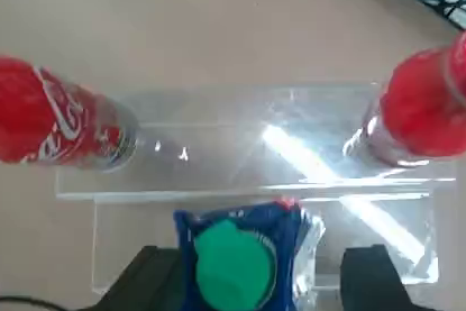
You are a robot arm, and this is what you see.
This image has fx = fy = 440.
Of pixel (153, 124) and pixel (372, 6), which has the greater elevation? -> Pixel (153, 124).
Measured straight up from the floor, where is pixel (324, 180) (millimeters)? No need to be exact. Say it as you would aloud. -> One hundred fifty millimetres.
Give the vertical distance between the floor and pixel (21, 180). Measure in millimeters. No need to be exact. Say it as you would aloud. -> Zero millimetres.
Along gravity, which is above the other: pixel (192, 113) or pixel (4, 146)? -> Pixel (4, 146).
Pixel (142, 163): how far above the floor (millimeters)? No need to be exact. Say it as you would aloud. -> One hundred fifty-two millimetres.
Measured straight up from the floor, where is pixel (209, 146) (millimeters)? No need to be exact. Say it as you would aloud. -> One hundred fifty-three millimetres.
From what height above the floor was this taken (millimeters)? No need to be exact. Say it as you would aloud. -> Four hundred fifty-eight millimetres.
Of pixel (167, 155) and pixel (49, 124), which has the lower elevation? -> Pixel (167, 155).
